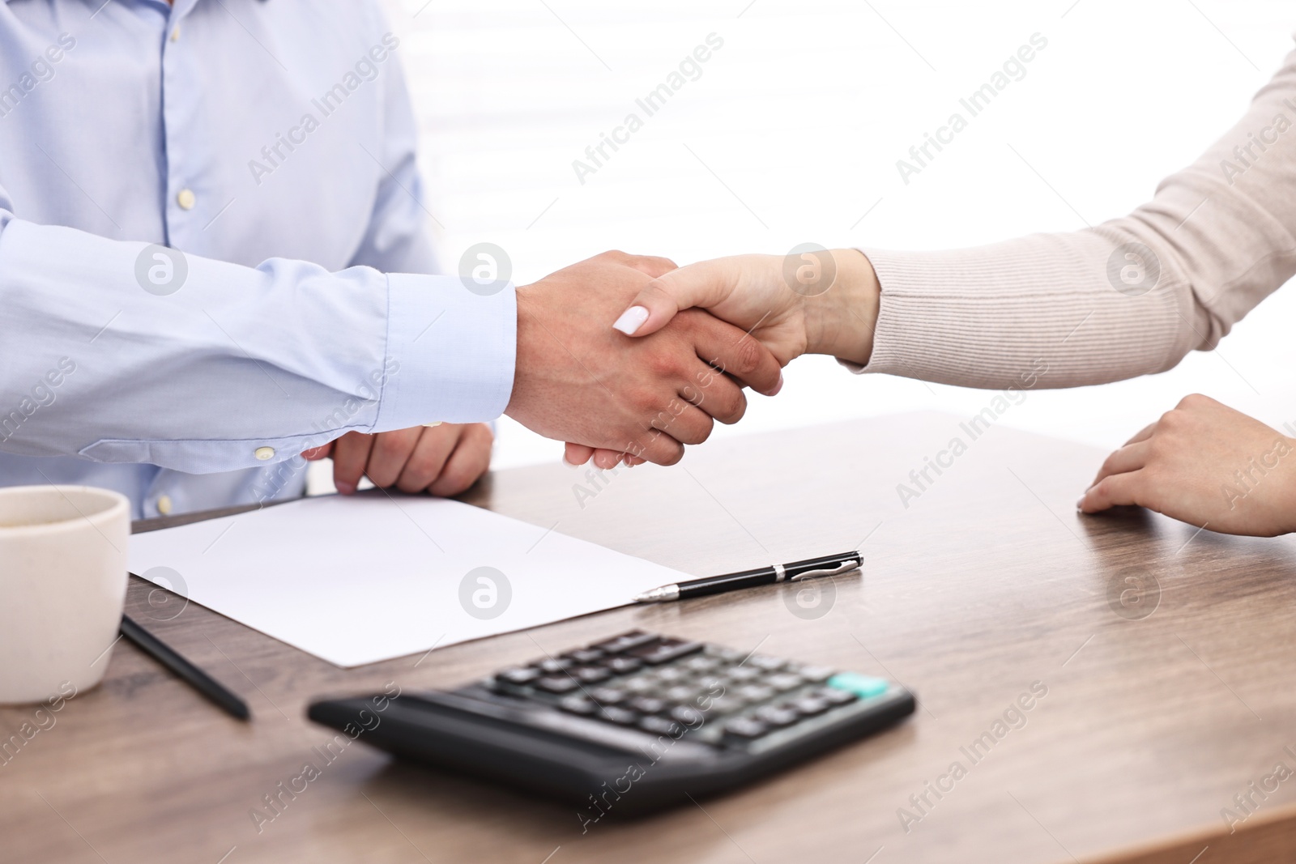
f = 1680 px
What's the distance from my viewpoint to the black ballpoint pen at x=756, y=578 in inches? Answer: 29.1
What's the depth to the white paper sheet in inches? Answer: 30.3
What distance separates the black calculator from the camera in inches? Answer: 22.2
What depth would a depth sensor at the camera report for the shirt cuff at x=446, y=352 in inches? Answer: 33.4
What distance is the spot at pixel x=104, y=271 from the camera at in inches? Answer: 31.5
In this picture, how far from the camera is the spot at pixel x=1278, y=253 in inches? Answer: 39.6
Depth estimate for the spot at pixel x=1220, y=529, please. [inches] Answer: 31.8
distance from the shirt cuff at x=446, y=352 to the black calculator at x=630, y=723 in inches? Answer: 13.0
